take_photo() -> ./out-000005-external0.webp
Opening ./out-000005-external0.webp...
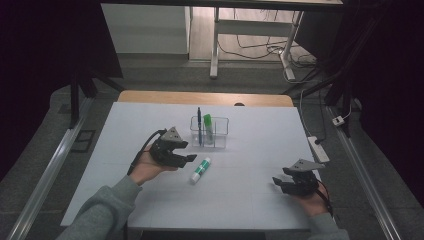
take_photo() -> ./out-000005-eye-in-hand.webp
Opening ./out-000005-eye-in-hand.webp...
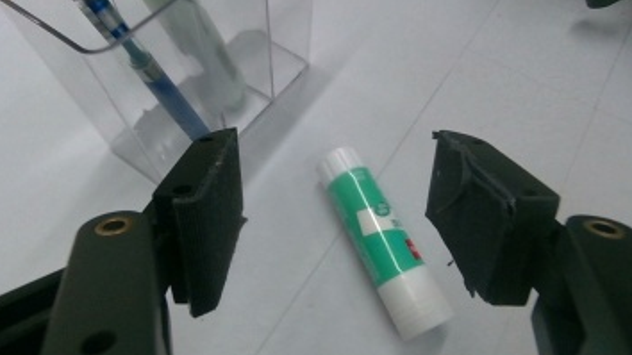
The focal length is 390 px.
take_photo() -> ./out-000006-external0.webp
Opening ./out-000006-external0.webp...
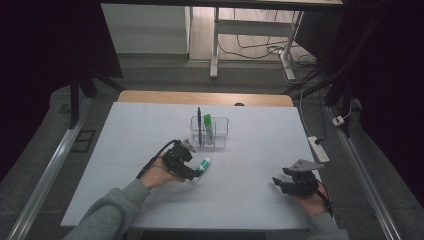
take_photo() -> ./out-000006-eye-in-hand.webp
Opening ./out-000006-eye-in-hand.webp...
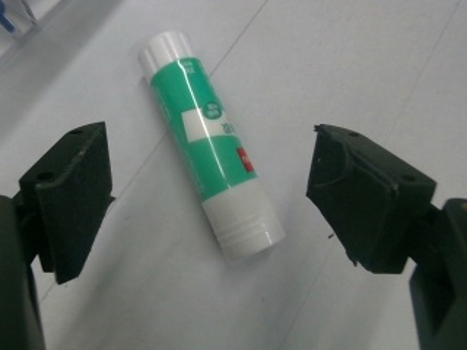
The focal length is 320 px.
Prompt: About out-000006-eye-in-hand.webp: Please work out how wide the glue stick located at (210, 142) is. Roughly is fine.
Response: About 23mm.

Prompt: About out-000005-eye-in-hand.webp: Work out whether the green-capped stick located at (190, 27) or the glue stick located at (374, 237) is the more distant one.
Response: The glue stick.

